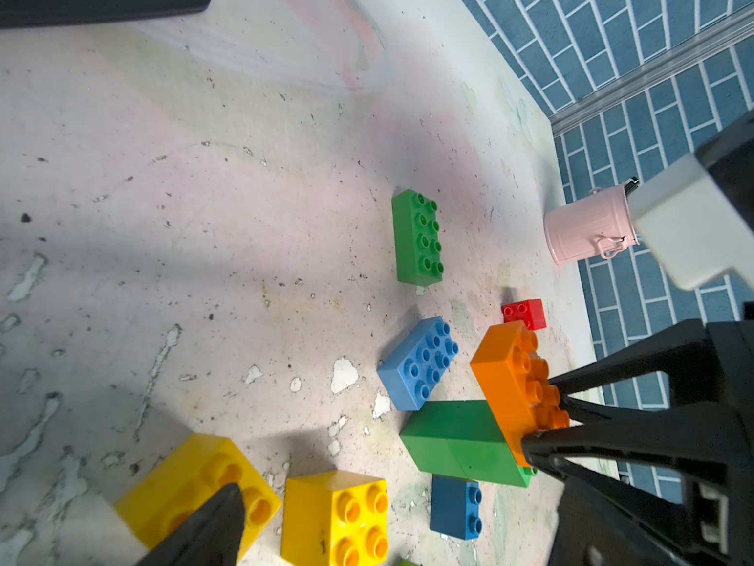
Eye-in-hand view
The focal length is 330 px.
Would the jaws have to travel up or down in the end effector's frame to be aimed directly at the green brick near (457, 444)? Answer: Down.
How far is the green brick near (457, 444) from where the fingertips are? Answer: 4.2 inches.
